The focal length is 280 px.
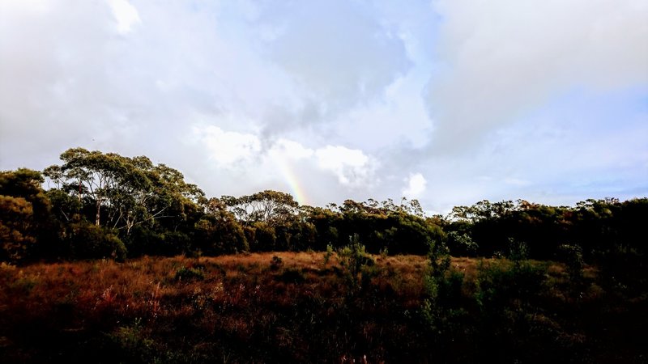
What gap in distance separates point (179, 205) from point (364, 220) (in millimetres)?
18256

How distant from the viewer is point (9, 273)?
33.6 feet

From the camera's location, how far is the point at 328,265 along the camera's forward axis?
51.1 ft

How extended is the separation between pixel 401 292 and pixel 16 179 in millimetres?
18714

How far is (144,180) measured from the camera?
73.4 ft

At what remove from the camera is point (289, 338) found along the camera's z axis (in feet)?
20.8

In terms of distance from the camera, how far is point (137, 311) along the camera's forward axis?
723 centimetres

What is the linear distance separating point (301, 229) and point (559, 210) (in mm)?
22372

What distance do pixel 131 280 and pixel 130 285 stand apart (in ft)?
3.57

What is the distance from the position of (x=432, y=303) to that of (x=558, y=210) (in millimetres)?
20195

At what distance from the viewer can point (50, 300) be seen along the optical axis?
302 inches

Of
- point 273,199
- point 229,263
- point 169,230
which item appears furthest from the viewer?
point 273,199

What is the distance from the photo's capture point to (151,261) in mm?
15172

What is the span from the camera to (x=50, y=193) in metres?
18.3

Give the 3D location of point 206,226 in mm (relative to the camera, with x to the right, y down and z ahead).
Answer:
(-9634, 3700, 23234)

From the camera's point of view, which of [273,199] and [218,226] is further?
[273,199]

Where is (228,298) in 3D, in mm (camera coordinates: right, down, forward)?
(-2991, 3622, 8797)

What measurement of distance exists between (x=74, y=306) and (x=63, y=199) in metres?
15.7

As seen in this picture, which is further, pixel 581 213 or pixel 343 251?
pixel 581 213

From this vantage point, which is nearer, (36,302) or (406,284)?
(36,302)

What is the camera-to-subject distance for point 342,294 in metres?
9.55

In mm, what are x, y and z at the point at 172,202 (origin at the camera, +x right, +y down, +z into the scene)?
(-13504, 1846, 25234)

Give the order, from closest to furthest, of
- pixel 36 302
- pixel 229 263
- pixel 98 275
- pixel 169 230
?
pixel 36 302 → pixel 98 275 → pixel 229 263 → pixel 169 230
